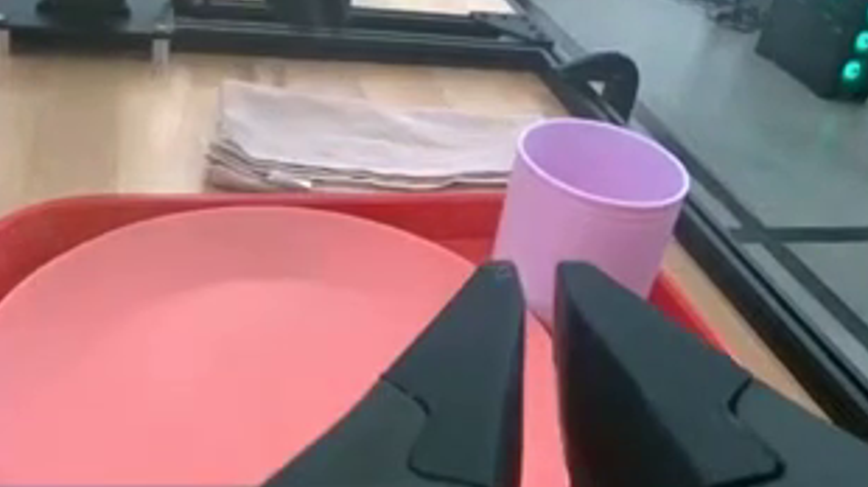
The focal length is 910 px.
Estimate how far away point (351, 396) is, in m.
0.40
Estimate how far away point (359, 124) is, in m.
0.61
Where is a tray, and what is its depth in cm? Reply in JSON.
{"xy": [457, 219], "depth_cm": 52.2}
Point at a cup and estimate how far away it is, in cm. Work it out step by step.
Pixel: (609, 211)
Edges: (505, 203), (664, 247)
Apparent size = √((664 - 505)² + (247 - 203)²) = 165 px
Physical size ≈ 7.8 cm
Distance from the camera = focal length × physical size / apparent size = 910 × 7.8 / 165 = 43.0 cm
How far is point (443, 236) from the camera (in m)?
0.52
